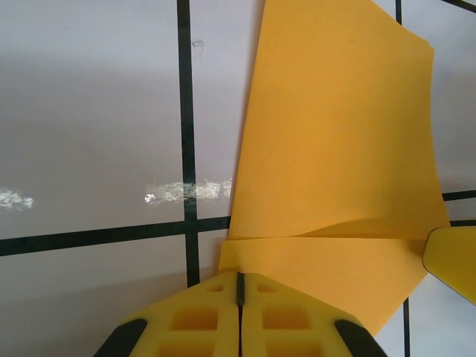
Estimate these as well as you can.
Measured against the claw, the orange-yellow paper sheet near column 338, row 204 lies right.
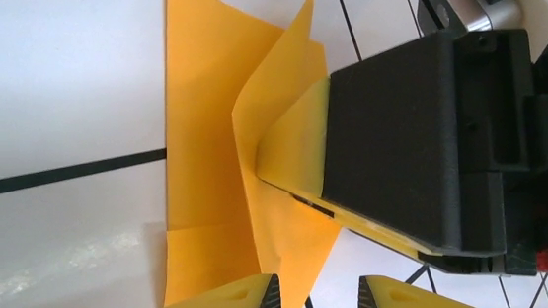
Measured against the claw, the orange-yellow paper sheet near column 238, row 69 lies left.
